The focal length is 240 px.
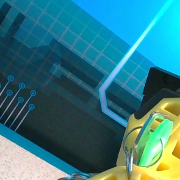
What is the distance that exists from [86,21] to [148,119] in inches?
22.98

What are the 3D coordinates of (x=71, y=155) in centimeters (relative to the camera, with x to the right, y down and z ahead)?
(-5.6, 20.5, 76.0)

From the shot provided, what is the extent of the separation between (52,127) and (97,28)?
326 mm

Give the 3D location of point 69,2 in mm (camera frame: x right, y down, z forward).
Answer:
(-53, -232, 643)

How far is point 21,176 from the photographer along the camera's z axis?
0.601 m

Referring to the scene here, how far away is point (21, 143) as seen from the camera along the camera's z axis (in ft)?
2.362

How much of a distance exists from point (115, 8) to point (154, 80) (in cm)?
50.5

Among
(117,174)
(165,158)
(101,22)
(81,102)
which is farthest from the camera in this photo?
(81,102)

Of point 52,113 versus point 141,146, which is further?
point 52,113

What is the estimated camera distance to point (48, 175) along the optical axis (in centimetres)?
65.7

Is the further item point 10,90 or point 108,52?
point 10,90

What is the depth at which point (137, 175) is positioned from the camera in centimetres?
7.9

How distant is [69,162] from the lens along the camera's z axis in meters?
0.767

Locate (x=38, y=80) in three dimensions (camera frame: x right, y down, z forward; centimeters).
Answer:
(-14.5, -2.8, 70.8)

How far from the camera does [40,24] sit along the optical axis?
66.7 centimetres

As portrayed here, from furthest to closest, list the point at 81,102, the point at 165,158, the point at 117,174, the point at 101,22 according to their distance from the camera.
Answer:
the point at 81,102 → the point at 101,22 → the point at 165,158 → the point at 117,174

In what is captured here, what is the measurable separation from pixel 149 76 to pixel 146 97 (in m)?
0.017

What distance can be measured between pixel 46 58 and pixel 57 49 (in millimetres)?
41

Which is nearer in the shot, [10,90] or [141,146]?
[141,146]

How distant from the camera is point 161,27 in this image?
636 millimetres

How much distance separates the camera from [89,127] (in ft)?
2.403

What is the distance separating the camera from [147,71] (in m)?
0.672

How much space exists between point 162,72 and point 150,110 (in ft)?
0.154
